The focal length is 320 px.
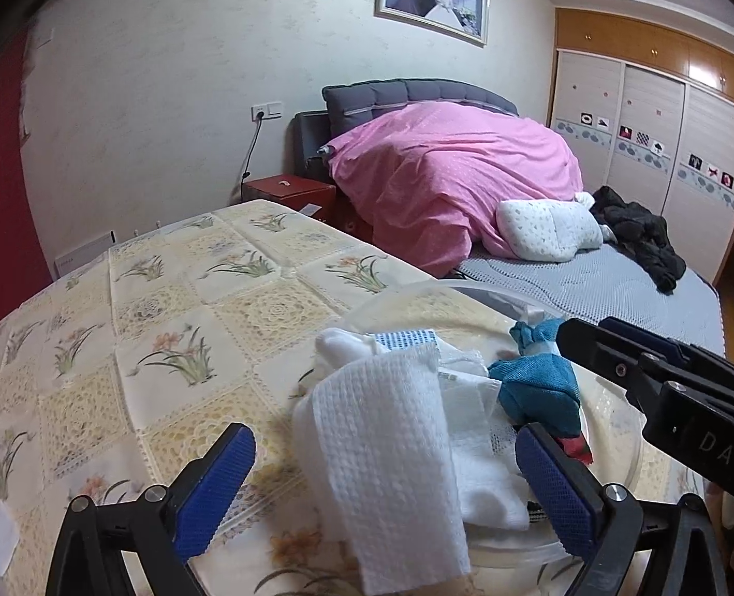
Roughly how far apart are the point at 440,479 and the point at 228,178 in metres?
1.779

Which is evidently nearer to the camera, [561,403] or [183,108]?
[561,403]

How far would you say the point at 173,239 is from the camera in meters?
0.412

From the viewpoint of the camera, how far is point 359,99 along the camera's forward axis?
4.807 ft

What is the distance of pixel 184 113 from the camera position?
1.220 meters

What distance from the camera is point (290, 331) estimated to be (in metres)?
0.257

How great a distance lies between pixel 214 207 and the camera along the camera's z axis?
155.8cm

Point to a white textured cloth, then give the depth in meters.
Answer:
(391,466), 0.104 meters

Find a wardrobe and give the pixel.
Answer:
(660, 140)

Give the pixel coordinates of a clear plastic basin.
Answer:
(613, 466)

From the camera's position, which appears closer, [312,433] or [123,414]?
[312,433]

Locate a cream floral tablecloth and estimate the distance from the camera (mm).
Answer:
[178, 306], 280 mm

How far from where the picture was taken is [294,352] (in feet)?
0.780

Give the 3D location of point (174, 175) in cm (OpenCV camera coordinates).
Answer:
(-99.0, -65.8, 134.8)

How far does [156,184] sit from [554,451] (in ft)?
5.891

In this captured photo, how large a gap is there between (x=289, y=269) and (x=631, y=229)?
1.702 m

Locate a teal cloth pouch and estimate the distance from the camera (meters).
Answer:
[538,388], 0.157 meters

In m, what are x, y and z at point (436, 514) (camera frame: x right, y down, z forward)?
(0.024, 0.076, 0.092)

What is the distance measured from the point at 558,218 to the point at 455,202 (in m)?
0.473

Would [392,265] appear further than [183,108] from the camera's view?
No

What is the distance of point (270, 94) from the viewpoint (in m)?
1.419

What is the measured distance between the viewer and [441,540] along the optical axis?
8.7 cm
